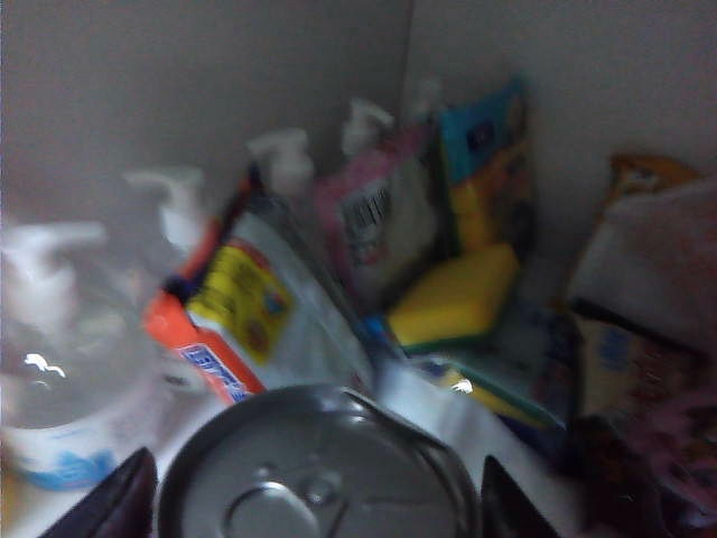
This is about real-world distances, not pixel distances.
Q: How far is point (441, 194) away from point (322, 96)? Tell me briefly.
A: Looks like 0.127 m.
Q: Which is the far one, point (639, 430) or point (322, 96)? Tell me briefly.
A: That would be point (322, 96).
Q: Depth estimate for point (285, 58), please. Tell me briefly.
A: About 0.371 m from the camera.
Q: between point (441, 194) and point (696, 448) which is further from camera
Tell me briefly.
A: Farther: point (441, 194)
Q: Looking at this photo, what's the depth of point (264, 298)? Tell me briefly.
A: About 0.261 m.
Q: What's the 3D distance point (466, 500) to point (639, 430)? Tell me briefly.
A: Best guess: 0.243 m.
Q: For this image, is point (466, 500) less than 0.04 m away from the camera? Yes or no?
A: no
